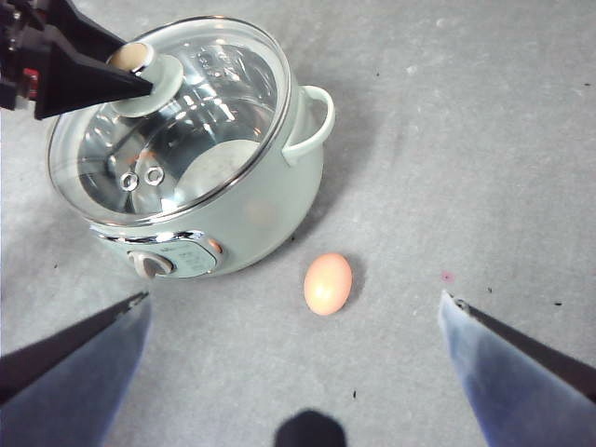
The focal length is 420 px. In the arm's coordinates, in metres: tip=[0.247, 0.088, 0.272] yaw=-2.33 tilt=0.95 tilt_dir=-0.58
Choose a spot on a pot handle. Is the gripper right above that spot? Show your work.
Pot handle: pixel (292, 153)
Spot straight below the gripper: (377, 414)
Offset right in the picture ~ -0.043 m
Offset up in the picture ~ 0.184 m
Picture right, in the arm's axes = (cos(yaw), sin(yaw)) = (cos(-2.33), sin(-2.33)) = (-0.688, -0.725)
Picture up, in the arm's axes = (-sin(yaw), cos(yaw)) = (0.725, -0.688)
Move = offset right * picture right + offset up * picture up = -0.043 * (-0.688, -0.725) + 0.184 * (0.725, -0.688) = (0.163, -0.095) m
New position = tip + move = (0.247, 0.088) + (0.163, -0.095) = (0.410, -0.007) m
Length of the move = sqrt(0.163**2 + (-0.095)**2) = 0.189 m
Lined up (within 0.02 m)? 0.189 >= 0.02, so no
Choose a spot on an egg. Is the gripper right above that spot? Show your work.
Egg: pixel (328, 281)
Spot straight below the gripper: (377, 414)
Offset right in the picture ~ -0.031 m
Offset up in the picture ~ 0.103 m
Picture right, in the arm's axes = (cos(yaw), sin(yaw)) = (cos(-2.33), sin(-2.33)) = (-0.688, -0.725)
Picture up, in the arm's axes = (-sin(yaw), cos(yaw)) = (0.725, -0.688)
Move = offset right * picture right + offset up * picture up = -0.031 * (-0.688, -0.725) + 0.103 * (0.725, -0.688) = (0.096, -0.048) m
New position = tip + move = (0.247, 0.088) + (0.096, -0.048) = (0.343, 0.040) m
Length of the move = sqrt(0.096**2 + (-0.048)**2) = 0.107 m
Lined up (within 0.02 m)? 0.107 >= 0.02, so no
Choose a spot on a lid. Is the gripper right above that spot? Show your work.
Lid: pixel (166, 149)
Spot straight below the gripper: (377, 414)
Offset right in the picture ~ -0.207 m
Offset up in the picture ~ 0.267 m
Picture right, in the arm's axes = (cos(yaw), sin(yaw)) = (cos(-2.33), sin(-2.33)) = (-0.688, -0.725)
Picture up, in the arm's axes = (-sin(yaw), cos(yaw)) = (0.725, -0.688)
Move = offset right * picture right + offset up * picture up = -0.207 * (-0.688, -0.725) + 0.267 * (0.725, -0.688) = (0.336, -0.034) m
New position = tip + move = (0.247, 0.088) + (0.336, -0.034) = (0.583, 0.054) m
Length of the move = sqrt(0.336**2 + (-0.034)**2) = 0.338 m
Lined up (within 0.02 m)? 0.338 >= 0.02, so no
